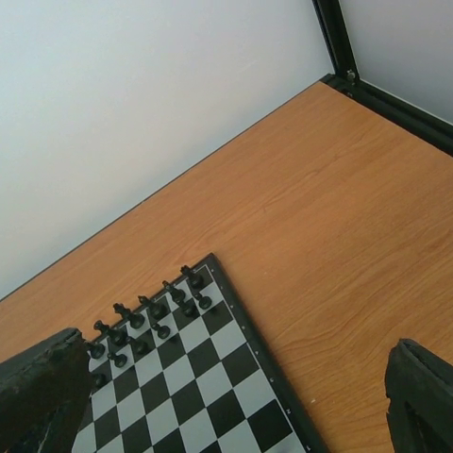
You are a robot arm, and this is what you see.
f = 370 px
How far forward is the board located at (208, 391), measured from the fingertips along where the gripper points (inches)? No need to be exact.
7 in
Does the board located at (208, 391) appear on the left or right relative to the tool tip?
Left
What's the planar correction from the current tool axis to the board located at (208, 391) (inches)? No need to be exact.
Left by 1 in, down by 9 in
